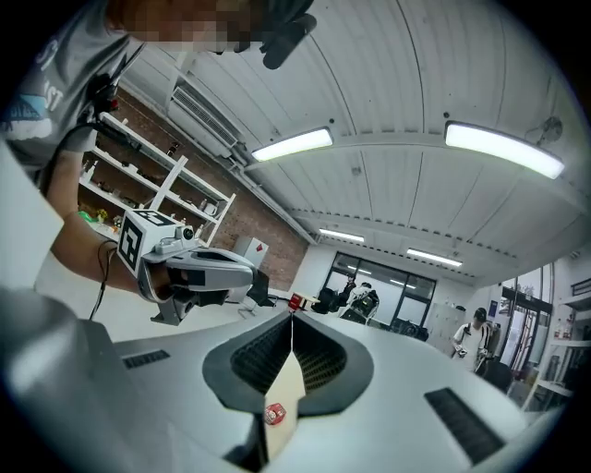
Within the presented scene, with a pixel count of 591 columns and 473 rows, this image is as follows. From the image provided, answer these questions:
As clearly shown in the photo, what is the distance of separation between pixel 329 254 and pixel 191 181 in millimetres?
4713

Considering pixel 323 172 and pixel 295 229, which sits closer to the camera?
pixel 323 172

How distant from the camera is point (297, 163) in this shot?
229.0cm

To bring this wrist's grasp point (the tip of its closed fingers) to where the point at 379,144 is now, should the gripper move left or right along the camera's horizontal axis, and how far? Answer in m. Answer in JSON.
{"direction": "right", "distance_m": 0.950}

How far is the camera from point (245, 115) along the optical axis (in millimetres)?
1604

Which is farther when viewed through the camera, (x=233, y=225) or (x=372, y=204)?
(x=233, y=225)

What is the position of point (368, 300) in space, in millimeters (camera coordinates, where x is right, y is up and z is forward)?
(1023, -823, 1649)

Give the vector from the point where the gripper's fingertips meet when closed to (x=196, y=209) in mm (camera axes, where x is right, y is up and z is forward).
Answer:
(-1485, 525, 1754)

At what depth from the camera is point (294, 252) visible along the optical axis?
197.31 inches

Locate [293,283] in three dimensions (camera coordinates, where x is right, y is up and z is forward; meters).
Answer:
(0.003, -1.731, 5.383)

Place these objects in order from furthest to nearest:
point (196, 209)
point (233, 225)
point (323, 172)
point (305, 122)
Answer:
1. point (233, 225)
2. point (323, 172)
3. point (196, 209)
4. point (305, 122)

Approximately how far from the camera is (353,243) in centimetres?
480.5

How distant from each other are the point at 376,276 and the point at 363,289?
10.074 feet

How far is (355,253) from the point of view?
4713 millimetres

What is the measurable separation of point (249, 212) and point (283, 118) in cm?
227.2

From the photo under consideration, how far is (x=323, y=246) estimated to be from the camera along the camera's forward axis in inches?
210.78

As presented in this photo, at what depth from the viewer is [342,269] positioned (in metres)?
4.818

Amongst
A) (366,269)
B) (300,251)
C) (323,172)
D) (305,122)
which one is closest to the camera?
(305,122)

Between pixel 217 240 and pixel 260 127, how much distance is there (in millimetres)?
2376

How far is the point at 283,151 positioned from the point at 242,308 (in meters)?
3.111

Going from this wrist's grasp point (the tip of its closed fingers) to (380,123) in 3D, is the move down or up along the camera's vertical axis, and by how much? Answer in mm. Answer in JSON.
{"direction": "up", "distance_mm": 1284}

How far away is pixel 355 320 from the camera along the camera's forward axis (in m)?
1.617

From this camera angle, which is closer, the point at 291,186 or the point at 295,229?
the point at 291,186

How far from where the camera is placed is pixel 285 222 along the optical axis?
172.58 inches

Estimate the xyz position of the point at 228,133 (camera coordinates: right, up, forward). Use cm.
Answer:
(-102.6, 169.2, 177.0)

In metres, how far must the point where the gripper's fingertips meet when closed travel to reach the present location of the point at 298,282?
5.444

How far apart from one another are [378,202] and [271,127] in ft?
7.224
